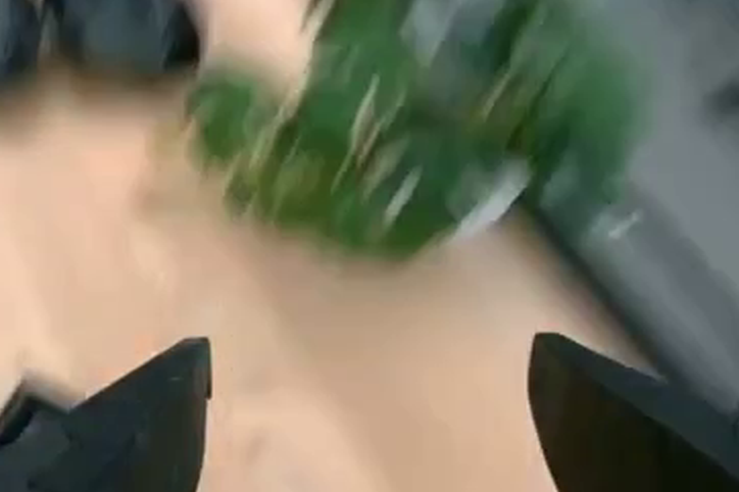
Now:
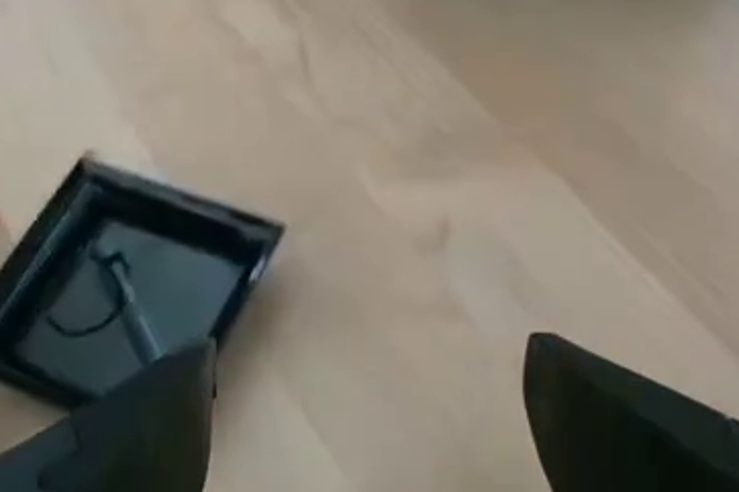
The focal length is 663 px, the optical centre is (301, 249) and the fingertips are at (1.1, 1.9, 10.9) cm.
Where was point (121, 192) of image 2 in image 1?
[56, 413]
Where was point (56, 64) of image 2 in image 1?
out of view
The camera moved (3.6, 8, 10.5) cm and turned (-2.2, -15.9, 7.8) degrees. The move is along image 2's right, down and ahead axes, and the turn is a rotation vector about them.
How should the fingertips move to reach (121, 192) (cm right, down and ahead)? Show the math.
Match in image 1: (56, 413)
Lens distortion: small
With the camera's turn undone = (56, 413) rotated by (2.2, 15.9, -7.8) degrees = (272, 396)
Parallax in y = 396 − 192 = 204 px
Pixels from centre = 396 − 249 = 147 px
Depth = (focal length × move down − pixels from centre × move ahead) / parallax = (663 × 8 − 147 × 10.5) / 204 = (5304 − 1543.5) / 204 = 3760.5 / 204 = 18.4 cm
Right of the camera = (x − centre x) × depth / focal length = (121 − 301) × 18.4 / 663 = -5.0 cm
Down from the camera = (y − centre y) × depth / focal length = (192 − 249) × 18.4 / 663 = -1.6 cm
From the fingertips = (right, down, depth) − fingertips = (-5.0, -1.6, 18.4) − (1.1, 1.9, 10.9) = (-6.1, -3.5, 7.5) cm
Between the fingers? no
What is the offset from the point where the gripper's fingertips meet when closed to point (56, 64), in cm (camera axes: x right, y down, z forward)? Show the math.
Match in image 1: out of view, so can't triangulate
Depth ≈ 23.4 cm
Right of the camera = (x − centre x) × depth / focal length = (56 − 301) × 23.4 / 663 = -8.6 cm
Down from the camera = (y − centre y) × depth / focal length = (64 − 249) × 23.4 / 663 = -6.5 cm
From the fingertips = (right, down, depth) − fingertips = (-8.6, -6.5, 23.4) − (1.1, 1.9, 10.9) = (-9.7, -8.4, 12.5) cm
Between the fingers? no
